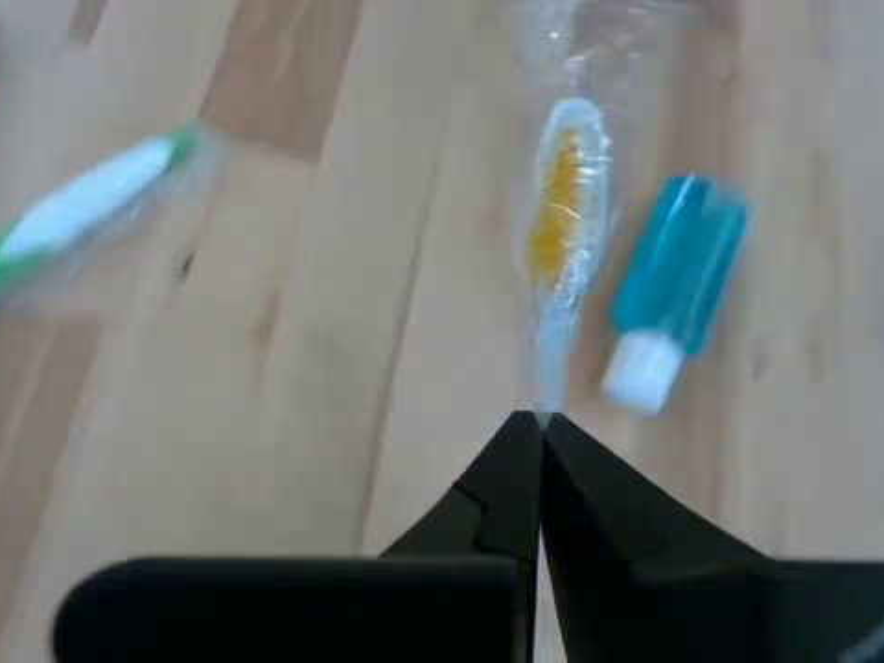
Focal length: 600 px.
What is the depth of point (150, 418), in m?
0.190
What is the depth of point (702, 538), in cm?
6.2
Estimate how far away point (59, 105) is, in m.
0.211
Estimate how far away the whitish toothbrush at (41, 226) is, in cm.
18.8
